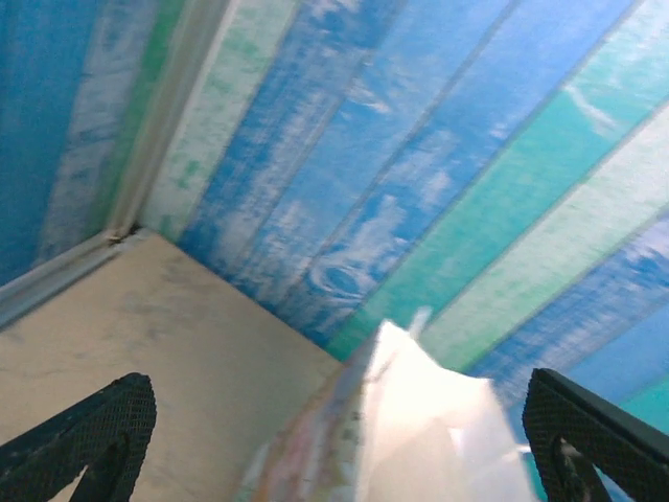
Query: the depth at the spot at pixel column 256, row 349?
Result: ~57.1cm
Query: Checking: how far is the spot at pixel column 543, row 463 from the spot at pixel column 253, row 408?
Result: ~46.6cm
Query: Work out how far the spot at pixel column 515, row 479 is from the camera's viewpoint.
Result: ~29.2cm
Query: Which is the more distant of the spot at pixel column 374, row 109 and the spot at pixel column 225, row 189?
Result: the spot at pixel column 225, row 189
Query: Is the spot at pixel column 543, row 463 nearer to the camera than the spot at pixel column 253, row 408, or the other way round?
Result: the spot at pixel column 543, row 463
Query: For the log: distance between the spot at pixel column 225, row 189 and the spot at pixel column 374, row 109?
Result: ~24.0cm
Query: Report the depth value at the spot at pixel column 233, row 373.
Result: ~52.3cm
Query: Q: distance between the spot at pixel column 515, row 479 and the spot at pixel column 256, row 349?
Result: ~37.0cm
